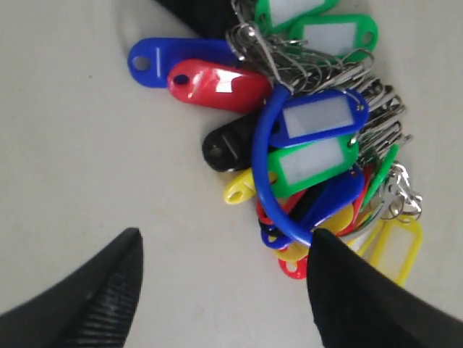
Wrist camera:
**Would a person carrying the blue tag at (333, 112) over to the red tag at (200, 83) have to move it toward the right or the left side of the photo?
A. left B. right**
A. left

**Hey, can you tell me if the red tag at (200, 83) is narrower than 0.009 meters?
A. Yes B. No**
B. No

**Is the blue tag at (333, 112) too wide for a parallel gripper with a 0.05 meters stroke?
A. Yes B. No**
B. No

